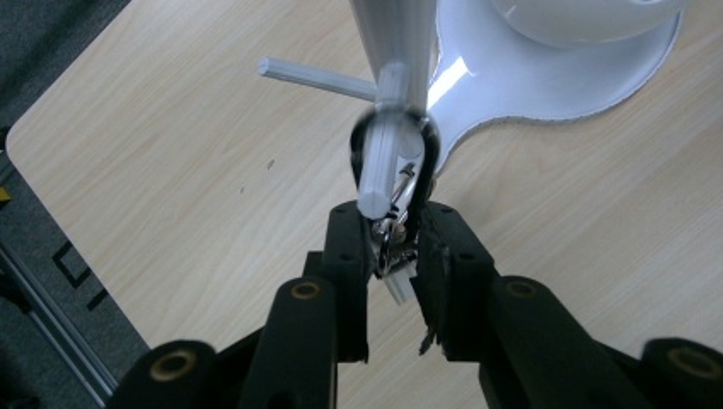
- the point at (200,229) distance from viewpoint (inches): 12.7
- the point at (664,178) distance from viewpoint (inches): 10.6
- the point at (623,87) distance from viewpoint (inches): 10.4
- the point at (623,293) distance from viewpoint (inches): 10.6
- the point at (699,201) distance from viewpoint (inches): 10.4
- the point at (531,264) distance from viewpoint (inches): 11.0
